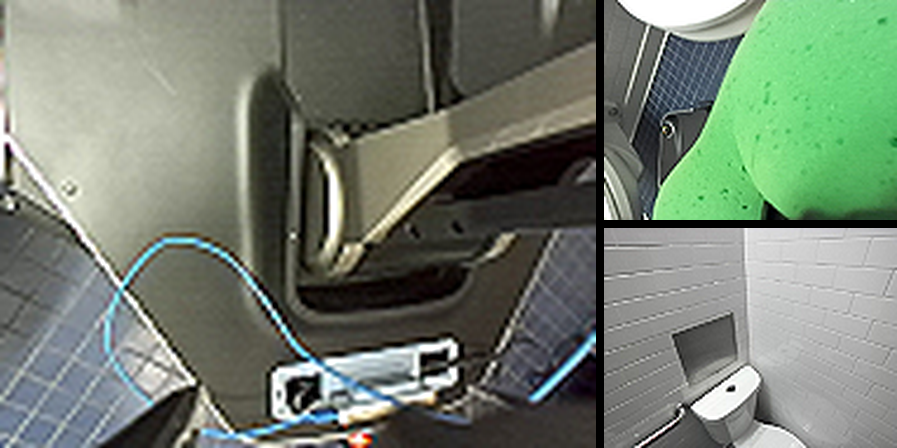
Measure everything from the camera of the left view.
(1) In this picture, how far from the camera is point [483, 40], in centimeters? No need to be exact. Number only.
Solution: 48
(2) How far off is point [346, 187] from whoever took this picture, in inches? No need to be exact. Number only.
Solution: 13
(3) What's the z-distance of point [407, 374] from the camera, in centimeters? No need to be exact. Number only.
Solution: 46
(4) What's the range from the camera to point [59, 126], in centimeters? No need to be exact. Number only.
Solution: 32
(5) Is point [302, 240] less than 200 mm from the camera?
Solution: No
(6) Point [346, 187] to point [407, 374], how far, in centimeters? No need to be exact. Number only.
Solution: 25
